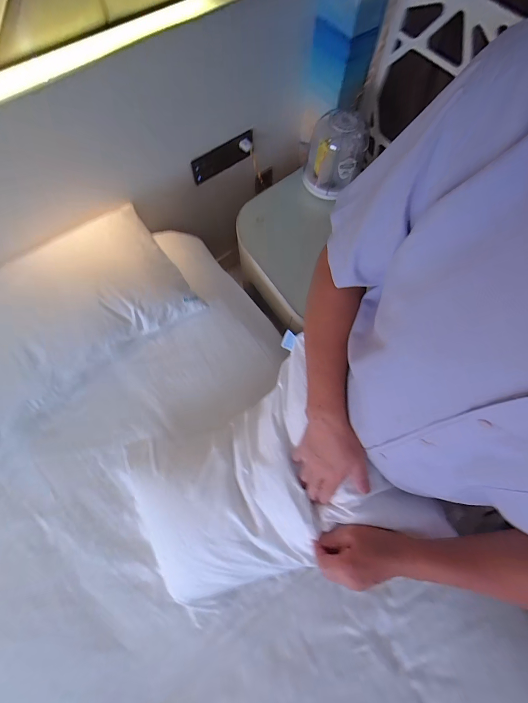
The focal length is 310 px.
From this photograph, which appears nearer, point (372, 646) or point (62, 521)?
point (372, 646)

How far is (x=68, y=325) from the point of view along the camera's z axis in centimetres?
82.3

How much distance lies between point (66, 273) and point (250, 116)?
0.86m

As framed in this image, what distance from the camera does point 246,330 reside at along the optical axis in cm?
96.9

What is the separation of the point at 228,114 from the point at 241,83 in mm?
100

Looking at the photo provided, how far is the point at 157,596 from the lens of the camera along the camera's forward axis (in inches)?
30.01

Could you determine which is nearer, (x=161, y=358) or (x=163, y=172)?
(x=161, y=358)

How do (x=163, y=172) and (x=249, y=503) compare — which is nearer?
(x=249, y=503)

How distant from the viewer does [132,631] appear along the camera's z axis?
2.401 feet

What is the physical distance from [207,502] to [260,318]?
57.2 cm

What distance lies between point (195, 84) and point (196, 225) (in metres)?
0.51

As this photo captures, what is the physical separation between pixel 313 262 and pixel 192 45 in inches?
26.06

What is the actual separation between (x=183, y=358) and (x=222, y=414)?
0.671 feet

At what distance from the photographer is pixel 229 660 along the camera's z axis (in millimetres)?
717

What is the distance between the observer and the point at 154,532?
2.580ft

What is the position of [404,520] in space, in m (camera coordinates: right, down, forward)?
(0.217, 0.260, 0.479)

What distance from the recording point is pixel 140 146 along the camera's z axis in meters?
1.02

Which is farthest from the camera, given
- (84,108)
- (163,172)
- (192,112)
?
(163,172)

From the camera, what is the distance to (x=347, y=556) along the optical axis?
17.90 inches

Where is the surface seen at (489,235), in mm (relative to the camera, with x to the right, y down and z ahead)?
(158, -81, 218)

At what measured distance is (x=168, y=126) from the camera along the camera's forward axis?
100.0 centimetres

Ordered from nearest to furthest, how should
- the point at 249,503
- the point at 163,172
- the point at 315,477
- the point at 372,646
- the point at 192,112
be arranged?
the point at 315,477 < the point at 249,503 < the point at 372,646 < the point at 192,112 < the point at 163,172

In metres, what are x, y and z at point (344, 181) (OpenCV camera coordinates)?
(0.269, -0.567, 1.039)
